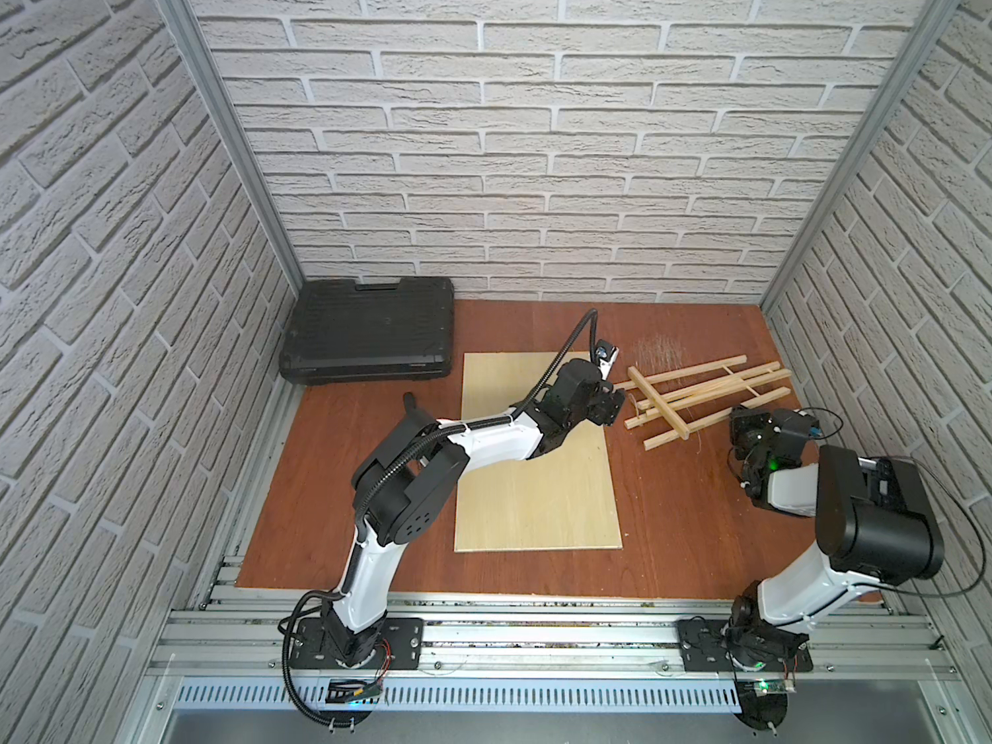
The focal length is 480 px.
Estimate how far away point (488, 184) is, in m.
1.017
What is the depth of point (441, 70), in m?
0.837
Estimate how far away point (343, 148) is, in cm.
95.0
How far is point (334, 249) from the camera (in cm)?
114.2
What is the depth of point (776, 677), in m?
0.738
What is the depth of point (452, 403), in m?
1.035
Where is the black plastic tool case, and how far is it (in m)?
(342, 332), 1.073 m
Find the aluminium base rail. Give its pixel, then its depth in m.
(545, 629), 0.786 m
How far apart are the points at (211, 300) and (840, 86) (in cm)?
119.7
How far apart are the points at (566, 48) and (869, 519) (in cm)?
80.4
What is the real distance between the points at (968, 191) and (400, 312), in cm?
105.3
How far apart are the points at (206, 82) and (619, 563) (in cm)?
110.2
